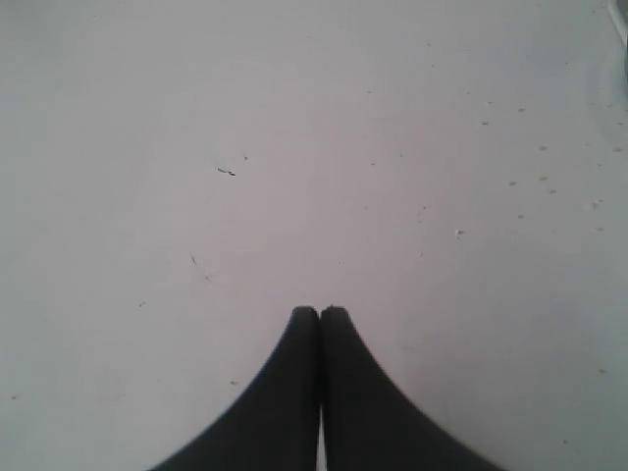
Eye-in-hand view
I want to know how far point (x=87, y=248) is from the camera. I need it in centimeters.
I'd say 28.1 cm.
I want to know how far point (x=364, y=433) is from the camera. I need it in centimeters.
I'd say 6.7 cm.
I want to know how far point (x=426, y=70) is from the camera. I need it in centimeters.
I'd say 36.3 cm.
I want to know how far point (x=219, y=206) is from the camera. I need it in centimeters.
I'd say 29.4 cm.
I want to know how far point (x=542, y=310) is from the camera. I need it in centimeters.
I'd say 23.1 cm.
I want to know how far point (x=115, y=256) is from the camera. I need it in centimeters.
I'd say 27.5 cm.
